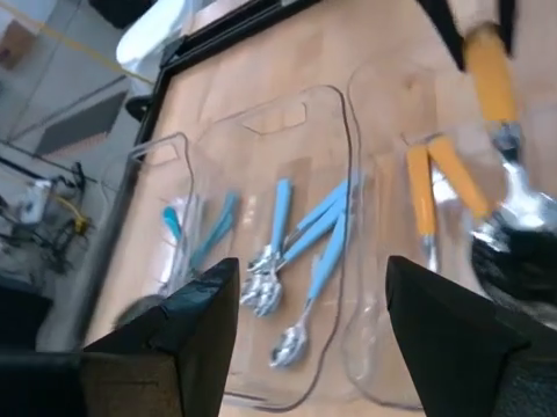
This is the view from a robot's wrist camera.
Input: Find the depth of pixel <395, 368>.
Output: 29.7 centimetres
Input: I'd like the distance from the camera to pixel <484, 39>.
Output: 21.4 centimetres
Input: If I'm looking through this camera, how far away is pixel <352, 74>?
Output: 46.7 centimetres
